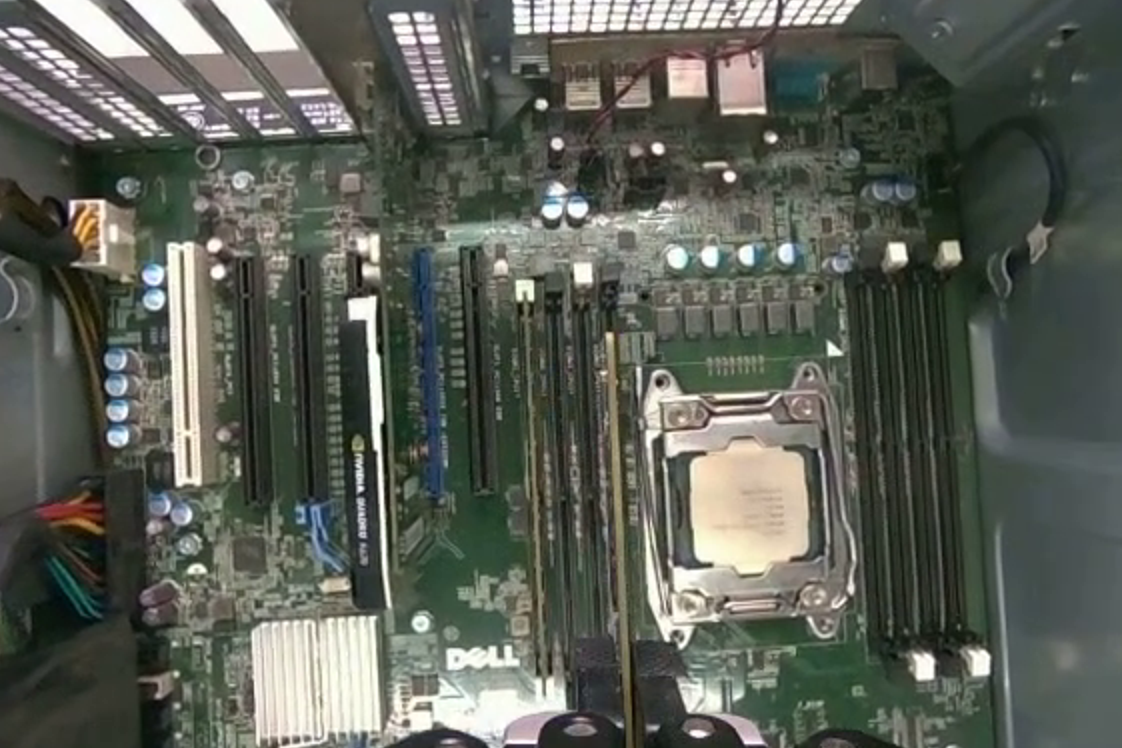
**Splitting the image down the middle, would the left piece hold more or less of the finned silver heatsink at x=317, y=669 than the right piece?**
more

**Seen from the camera, does reaching the finned silver heatsink from its right put the hand between the CPU socket and the finned silver heatsink?**
yes

**If a grasp were aimed at the exact centre of this view, on which side of the CPU socket would the gripper close, right or left?**
left

